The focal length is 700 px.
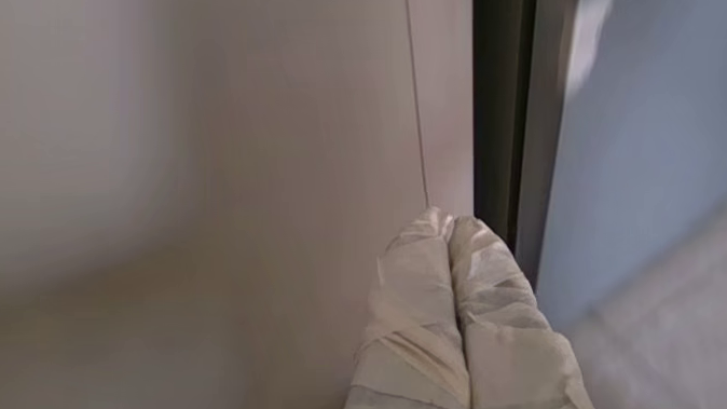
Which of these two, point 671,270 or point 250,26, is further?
point 671,270

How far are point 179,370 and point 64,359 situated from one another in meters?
0.134

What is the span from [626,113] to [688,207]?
41.2 centimetres

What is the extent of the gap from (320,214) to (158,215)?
0.561 feet

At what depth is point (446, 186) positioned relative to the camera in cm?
77.2

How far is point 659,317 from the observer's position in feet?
3.629

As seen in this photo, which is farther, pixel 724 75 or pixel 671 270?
pixel 671 270

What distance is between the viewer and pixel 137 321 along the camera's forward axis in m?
0.594

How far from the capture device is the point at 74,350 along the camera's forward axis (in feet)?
1.858

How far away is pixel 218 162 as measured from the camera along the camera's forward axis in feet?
1.774

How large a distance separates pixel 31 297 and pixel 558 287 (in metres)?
0.658

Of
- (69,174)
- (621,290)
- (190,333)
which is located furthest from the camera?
(621,290)

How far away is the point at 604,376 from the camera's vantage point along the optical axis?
105.3 cm

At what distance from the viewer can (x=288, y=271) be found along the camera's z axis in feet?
2.254

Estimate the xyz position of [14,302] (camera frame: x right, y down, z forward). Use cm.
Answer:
(-24.8, 7.1, 49.9)

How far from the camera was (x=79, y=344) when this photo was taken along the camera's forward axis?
0.567 meters

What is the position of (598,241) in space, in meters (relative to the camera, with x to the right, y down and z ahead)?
(0.309, 0.050, 0.918)

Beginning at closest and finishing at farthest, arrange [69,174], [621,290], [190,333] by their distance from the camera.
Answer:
[69,174] → [190,333] → [621,290]

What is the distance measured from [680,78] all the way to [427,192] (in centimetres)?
29.1

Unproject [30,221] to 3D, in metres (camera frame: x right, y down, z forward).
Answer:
(-0.218, 0.012, 0.467)

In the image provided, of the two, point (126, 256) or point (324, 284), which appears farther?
point (324, 284)

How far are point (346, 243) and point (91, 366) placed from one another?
27.0cm

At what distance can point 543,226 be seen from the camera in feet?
2.587
